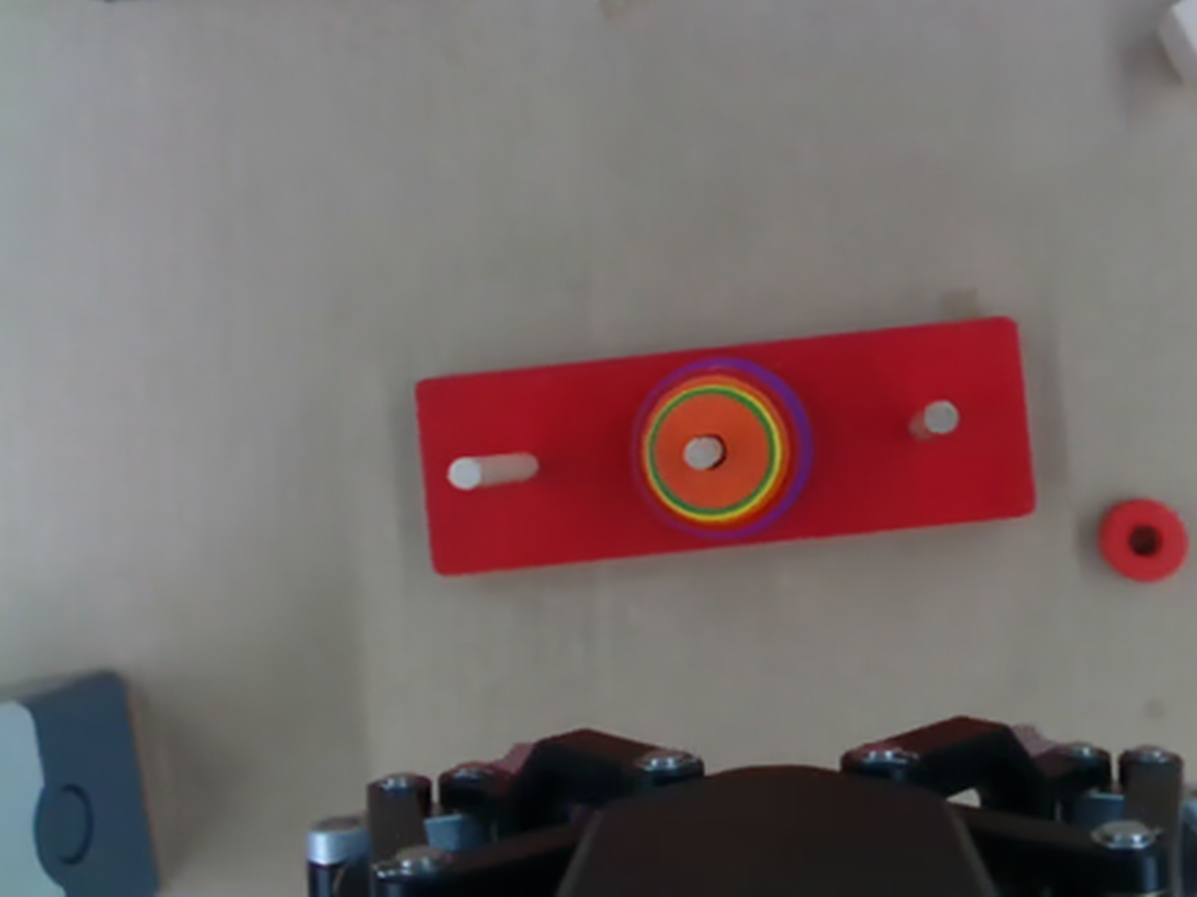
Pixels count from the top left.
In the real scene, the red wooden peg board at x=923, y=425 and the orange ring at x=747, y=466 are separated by 5 centimetres, point to point.
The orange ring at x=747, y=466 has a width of 3 centimetres.
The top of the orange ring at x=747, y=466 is 6 centimetres above the table.
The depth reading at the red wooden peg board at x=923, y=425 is 34 centimetres.
